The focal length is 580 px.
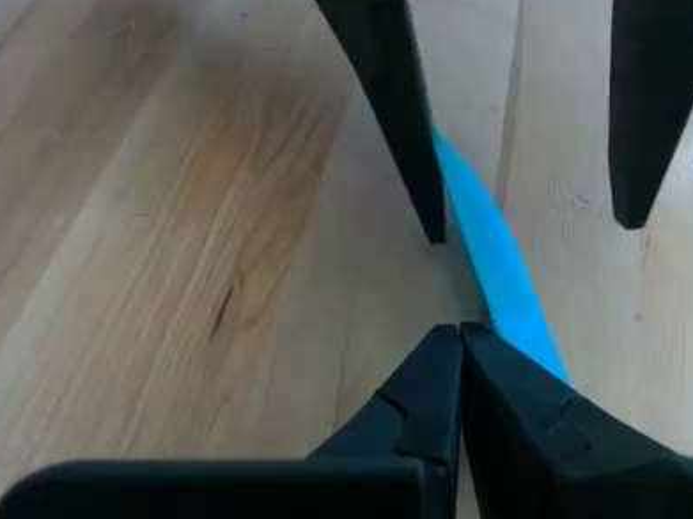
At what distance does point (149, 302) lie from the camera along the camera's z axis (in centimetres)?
11.7

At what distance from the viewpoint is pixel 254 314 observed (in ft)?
0.39

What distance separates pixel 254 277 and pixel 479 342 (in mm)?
52

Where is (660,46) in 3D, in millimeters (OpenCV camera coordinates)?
(59, -40, 101)

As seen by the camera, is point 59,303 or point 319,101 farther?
point 319,101

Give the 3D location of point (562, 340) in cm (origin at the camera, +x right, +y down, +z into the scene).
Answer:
(5.1, 1.9, 13.1)

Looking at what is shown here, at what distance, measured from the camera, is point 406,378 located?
0.259 feet

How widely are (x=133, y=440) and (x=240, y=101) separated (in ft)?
0.27

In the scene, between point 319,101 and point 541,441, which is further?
point 319,101

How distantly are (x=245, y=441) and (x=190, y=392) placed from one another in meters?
0.01

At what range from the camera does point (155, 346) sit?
0.11 metres

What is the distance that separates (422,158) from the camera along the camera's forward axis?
116mm

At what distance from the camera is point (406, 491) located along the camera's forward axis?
35 millimetres

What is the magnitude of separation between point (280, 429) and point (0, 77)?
98mm

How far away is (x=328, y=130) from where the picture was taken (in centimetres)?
14.5

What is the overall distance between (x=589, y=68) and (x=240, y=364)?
0.473 feet

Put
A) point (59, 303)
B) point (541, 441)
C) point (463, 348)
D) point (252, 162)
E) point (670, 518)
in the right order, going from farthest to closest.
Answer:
point (252, 162) > point (59, 303) > point (463, 348) > point (541, 441) > point (670, 518)

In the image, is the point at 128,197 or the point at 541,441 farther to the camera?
the point at 128,197

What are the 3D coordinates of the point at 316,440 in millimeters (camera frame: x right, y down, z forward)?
(-5, 34, 111)

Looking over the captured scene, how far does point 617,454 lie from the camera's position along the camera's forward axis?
0.06 metres

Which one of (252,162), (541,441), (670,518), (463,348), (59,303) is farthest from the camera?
(252,162)

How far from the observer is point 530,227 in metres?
0.14

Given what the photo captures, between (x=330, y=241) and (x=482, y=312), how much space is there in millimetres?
38
